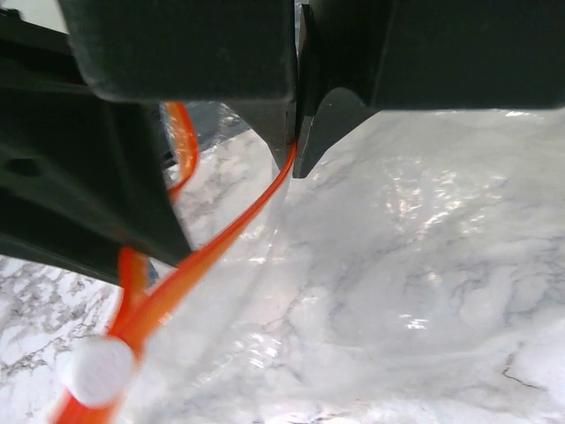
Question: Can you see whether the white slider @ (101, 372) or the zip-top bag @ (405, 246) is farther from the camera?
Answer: My answer is the zip-top bag.

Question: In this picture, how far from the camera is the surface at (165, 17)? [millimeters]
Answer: It's 28 mm away.

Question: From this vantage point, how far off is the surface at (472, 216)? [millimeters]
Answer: Roughly 217 mm.

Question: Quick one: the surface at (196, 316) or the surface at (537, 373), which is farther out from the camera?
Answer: The surface at (196, 316) is more distant.

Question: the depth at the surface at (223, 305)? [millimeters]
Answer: The camera is 291 mm from the surface at (223, 305).

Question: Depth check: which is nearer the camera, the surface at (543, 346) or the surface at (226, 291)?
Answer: The surface at (543, 346).

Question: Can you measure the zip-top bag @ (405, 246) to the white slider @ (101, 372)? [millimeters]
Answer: 191 mm

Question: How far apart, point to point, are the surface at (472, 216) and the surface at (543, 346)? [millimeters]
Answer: Somewhere around 79 mm.

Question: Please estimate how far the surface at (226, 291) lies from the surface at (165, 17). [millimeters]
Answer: About 284 mm apart.

